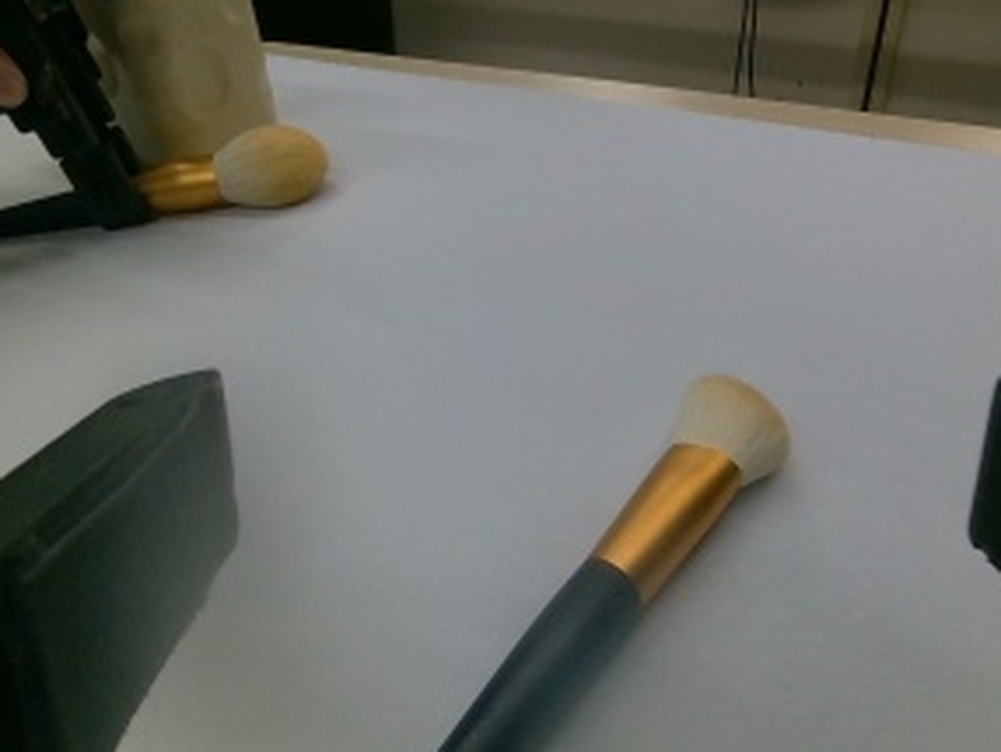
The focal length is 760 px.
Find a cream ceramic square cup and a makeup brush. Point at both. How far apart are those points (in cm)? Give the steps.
Cream ceramic square cup: at (173, 36), depth ≈ 37.6 cm
Makeup brush: at (267, 169), depth ≈ 37.2 cm
Difference in the image plane ≈ 8.3 cm
Depth difference = 37.6 − 37.2 = 0.4 cm
Distance = √(difference in the image plane² + depth difference²) = √(8.3² + 0.4²) = 8.3 cm
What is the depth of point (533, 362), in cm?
26.4
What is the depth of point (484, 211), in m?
0.36
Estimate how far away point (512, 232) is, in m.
0.34
